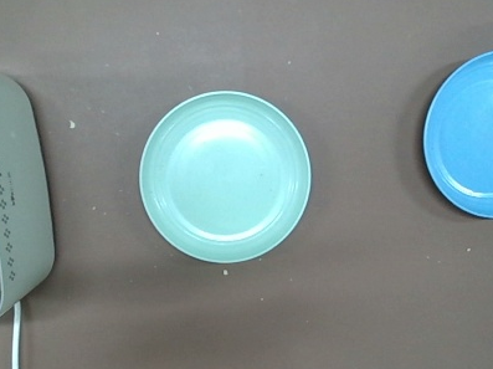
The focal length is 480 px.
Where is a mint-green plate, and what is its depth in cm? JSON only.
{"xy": [225, 162], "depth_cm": 57.6}
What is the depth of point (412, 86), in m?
0.579
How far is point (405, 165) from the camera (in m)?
0.594
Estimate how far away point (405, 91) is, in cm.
58.0
